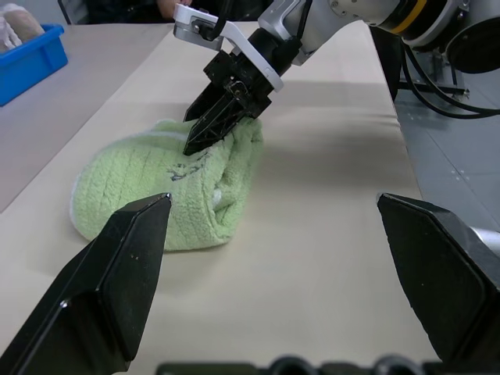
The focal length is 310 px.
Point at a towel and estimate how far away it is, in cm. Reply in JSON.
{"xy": [144, 164], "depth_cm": 24.5}
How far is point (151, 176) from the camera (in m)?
0.238
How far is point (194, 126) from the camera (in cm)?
26.8
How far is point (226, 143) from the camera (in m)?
0.275
